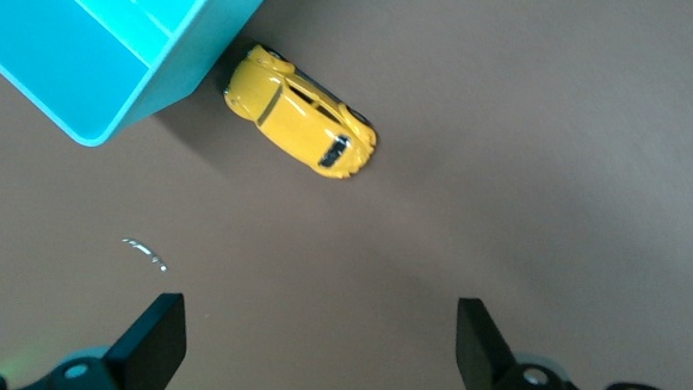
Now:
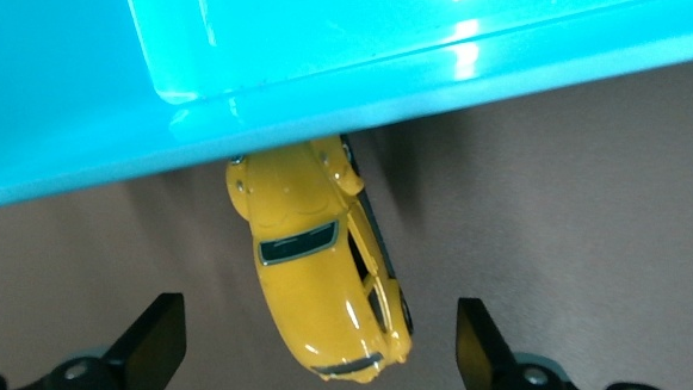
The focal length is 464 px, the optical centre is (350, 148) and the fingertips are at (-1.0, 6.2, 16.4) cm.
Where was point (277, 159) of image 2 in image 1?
[242, 76]
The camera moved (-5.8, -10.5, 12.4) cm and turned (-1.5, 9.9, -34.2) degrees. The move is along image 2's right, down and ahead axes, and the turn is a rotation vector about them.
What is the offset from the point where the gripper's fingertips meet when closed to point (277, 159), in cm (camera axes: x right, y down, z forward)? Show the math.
Match in image 1: (242, 76)
Lens distortion: small
With the camera's turn undone = (242, 76) rotated by (1.5, -9.9, 34.2) degrees = (225, -14)
Shift in y = -14 - 159 = -173 px
Pixels from centre = -14 - 148 = -162 px
Depth = (focal length × move down - pixels from centre × move ahead) / shift = (464 × (-10.5) - (-162) × 12.4) / (-173) = (-4872 - (-2008.8)) / (-173) = -2863.2 / (-173) = 16.6 cm
Right of the camera = (x - centre x) × depth / focal length = (277 - 350) × 16.6 / 464 = -2.6 cm
Down from the camera = (y - centre y) × depth / focal length = (159 - 148) × 16.6 / 464 = 0.4 cm
Offset = (right, down, depth) - fingertips = (-2.6, 0.4, 16.6) - (-1.0, 6.2, 16.4) = (-1.6, -5.8, 0.2) cm
Is that point where the fingertips would close? no
